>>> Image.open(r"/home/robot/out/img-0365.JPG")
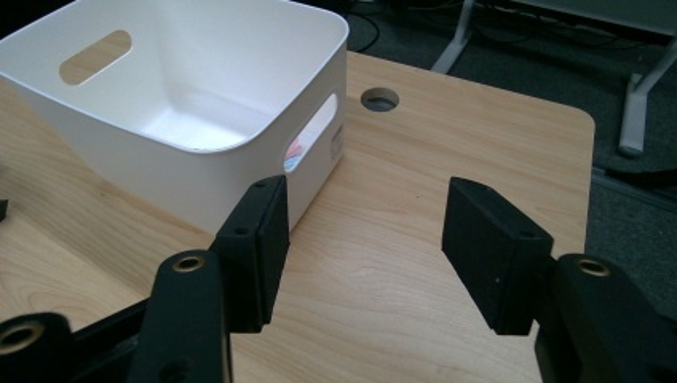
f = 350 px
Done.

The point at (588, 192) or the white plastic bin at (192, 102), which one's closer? The point at (588, 192), by the look of it.
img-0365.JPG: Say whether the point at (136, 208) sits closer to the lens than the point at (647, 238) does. Yes
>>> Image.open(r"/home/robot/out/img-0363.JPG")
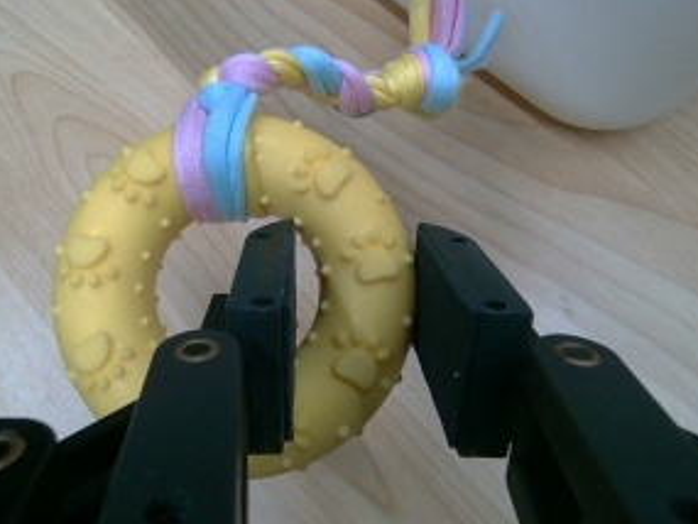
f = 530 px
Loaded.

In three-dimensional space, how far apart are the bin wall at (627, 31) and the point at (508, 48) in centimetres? Around 3.7 cm.
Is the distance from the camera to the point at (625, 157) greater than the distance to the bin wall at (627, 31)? Yes
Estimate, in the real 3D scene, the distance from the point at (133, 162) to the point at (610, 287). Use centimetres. It's about 14.9 cm.
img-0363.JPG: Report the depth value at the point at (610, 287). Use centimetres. It's about 17.4 cm away.
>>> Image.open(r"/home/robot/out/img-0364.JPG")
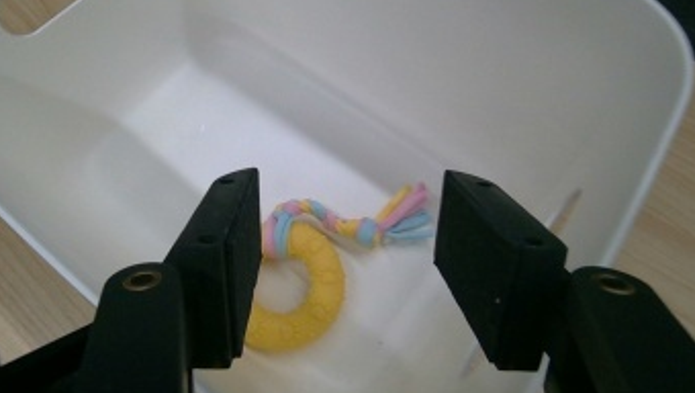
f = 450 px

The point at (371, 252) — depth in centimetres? The depth is 26.4 cm.
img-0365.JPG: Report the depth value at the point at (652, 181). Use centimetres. 112.2 cm from the camera.
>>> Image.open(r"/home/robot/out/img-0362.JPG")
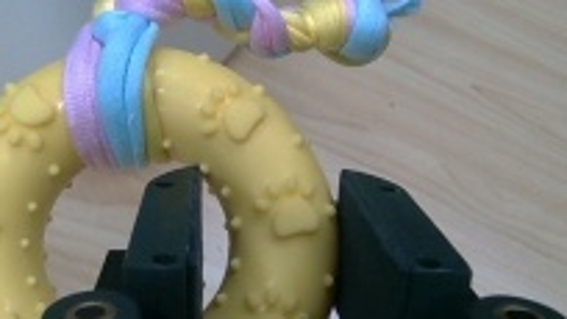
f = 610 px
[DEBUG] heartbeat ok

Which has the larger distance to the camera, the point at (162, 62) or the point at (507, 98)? The point at (507, 98).
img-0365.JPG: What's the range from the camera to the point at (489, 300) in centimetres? It's about 8.2 cm away.
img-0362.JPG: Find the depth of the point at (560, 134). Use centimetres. Maybe 35.6 cm.
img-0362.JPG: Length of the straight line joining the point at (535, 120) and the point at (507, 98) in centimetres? I get 2.0 cm.
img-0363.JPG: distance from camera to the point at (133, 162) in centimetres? Maybe 9.1 cm.
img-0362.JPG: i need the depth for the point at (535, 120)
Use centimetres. That's 36.0 cm.
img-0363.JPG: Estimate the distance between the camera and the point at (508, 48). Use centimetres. It's 17.1 cm away.
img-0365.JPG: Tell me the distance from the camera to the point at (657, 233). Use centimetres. Roughly 105.7 cm.
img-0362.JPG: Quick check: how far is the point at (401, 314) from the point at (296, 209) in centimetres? Roughly 2.5 cm.
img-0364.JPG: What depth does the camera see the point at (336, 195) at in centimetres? Approximately 27.7 cm.
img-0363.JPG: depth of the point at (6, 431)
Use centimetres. It's roughly 5.9 cm from the lens.
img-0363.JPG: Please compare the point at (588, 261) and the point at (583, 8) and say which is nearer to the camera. the point at (583, 8)
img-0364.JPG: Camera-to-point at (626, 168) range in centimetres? The depth is 15.1 cm.
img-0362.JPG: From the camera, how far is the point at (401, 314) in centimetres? Around 7.4 cm.
